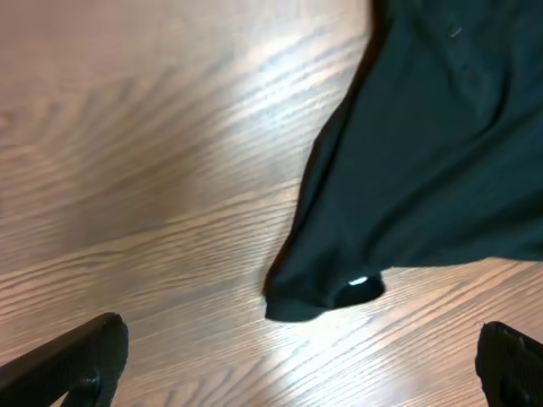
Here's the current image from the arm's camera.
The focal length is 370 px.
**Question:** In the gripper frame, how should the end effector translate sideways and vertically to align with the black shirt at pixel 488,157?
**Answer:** right 0.184 meters; down 0.047 meters

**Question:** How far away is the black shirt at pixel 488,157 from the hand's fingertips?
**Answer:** 0.338 meters

